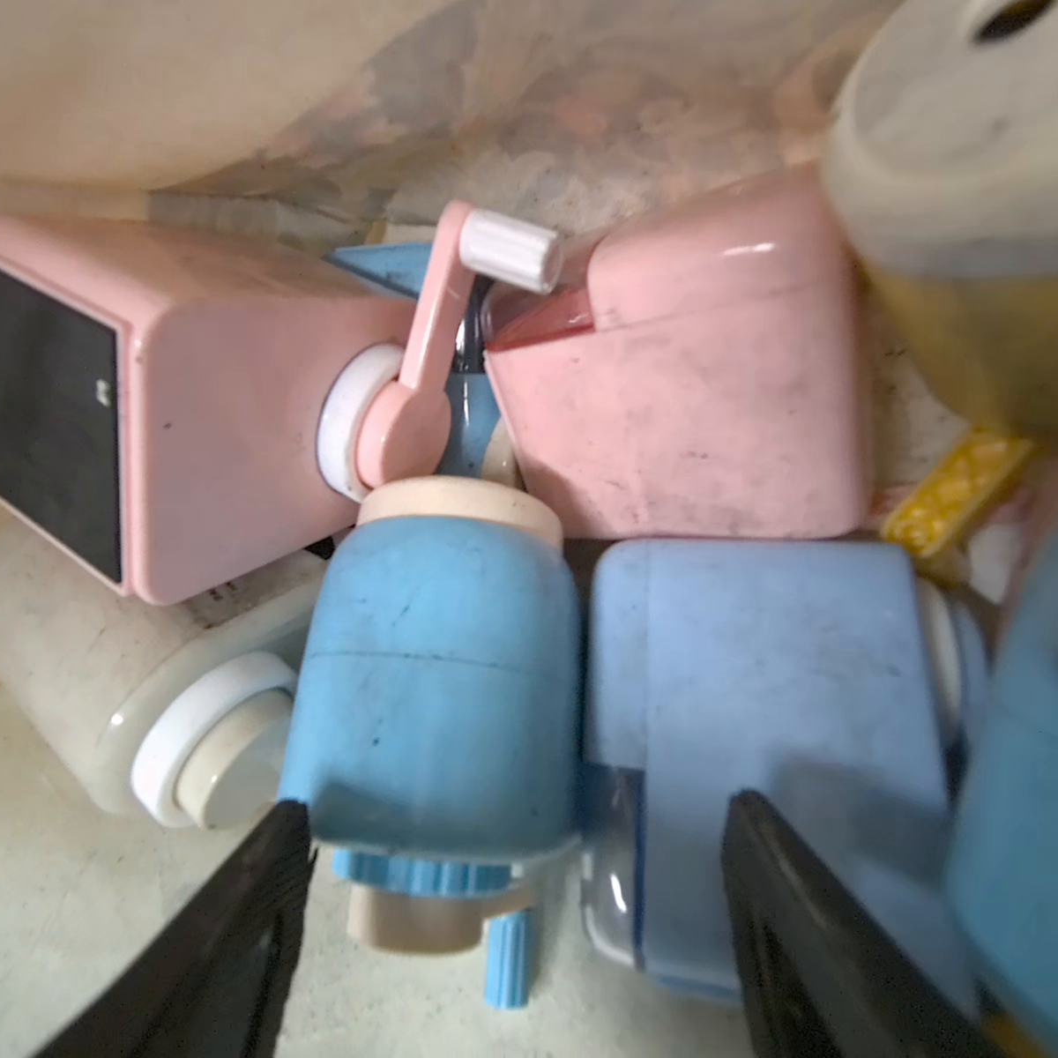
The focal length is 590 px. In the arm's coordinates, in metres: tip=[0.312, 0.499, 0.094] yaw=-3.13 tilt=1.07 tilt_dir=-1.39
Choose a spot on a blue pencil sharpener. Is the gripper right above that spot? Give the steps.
Blue pencil sharpener: at (435, 676)
Going straight down, the gripper lands at: (524, 848)
Gap right in the image ≈ -0.013 m
Gap up in the image ≈ 0.025 m
Image right, in the arm's axes = (cos(yaw), sin(yaw)) = (cos(-3.13), sin(-3.13)) = (-1.000, -0.012)
Image up, in the arm's axes = (-sin(yaw), cos(yaw)) = (0.012, -1.000)
Move = gap right * image right + gap up * image up = -0.013 * (-1.000, -0.012) + 0.025 * (0.012, -1.000) = (0.013, -0.025) m
New position = tip + move = (0.312, 0.499) + (0.013, -0.025) = (0.325, 0.474) m
Distance to move = sqrt(0.013^2 + (-0.025)^2) = 0.028 m
Lined up (within 0.02 m)? 0.028 >= 0.02, so no
